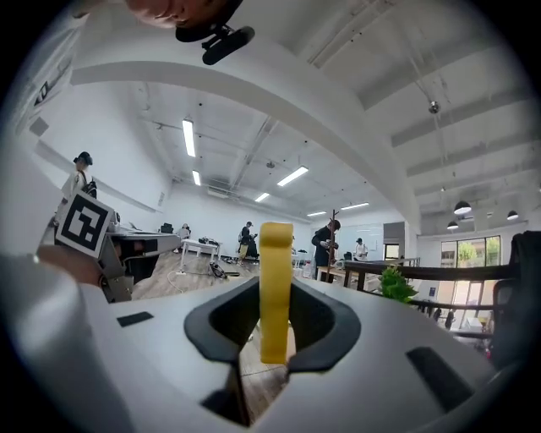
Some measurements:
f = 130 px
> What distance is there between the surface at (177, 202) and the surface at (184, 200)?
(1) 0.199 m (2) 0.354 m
(2) 0.354 m
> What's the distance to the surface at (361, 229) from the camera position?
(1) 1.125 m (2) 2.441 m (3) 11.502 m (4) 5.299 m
(4) 5.299 m
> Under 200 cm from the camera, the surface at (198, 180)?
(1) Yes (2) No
(2) No
